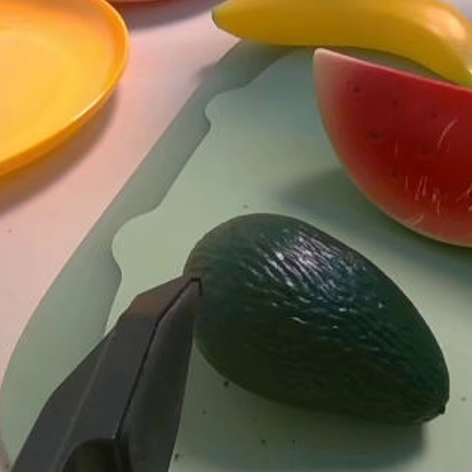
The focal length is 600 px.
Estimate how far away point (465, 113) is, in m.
0.205
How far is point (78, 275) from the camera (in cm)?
24.5
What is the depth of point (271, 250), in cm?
16.8
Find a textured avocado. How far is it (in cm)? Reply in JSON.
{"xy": [314, 316], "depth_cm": 16.0}
